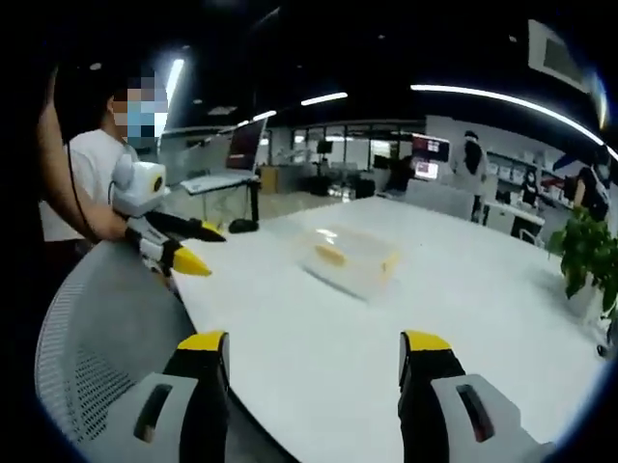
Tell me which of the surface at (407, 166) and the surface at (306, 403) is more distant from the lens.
The surface at (407, 166).
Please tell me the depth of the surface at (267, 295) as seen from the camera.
Approx. 340 mm.
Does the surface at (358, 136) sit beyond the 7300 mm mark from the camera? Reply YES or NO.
NO.
